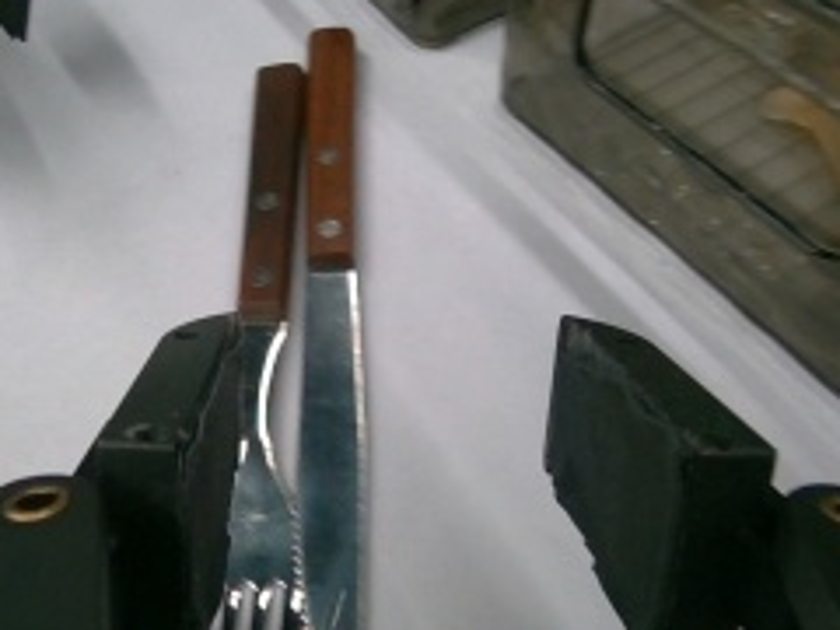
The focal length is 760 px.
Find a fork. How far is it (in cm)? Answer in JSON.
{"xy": [264, 600], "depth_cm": 15.8}
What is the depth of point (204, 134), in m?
0.248
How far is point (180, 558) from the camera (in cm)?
7.0
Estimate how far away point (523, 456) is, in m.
0.172
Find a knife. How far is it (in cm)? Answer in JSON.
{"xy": [334, 428], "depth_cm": 17.7}
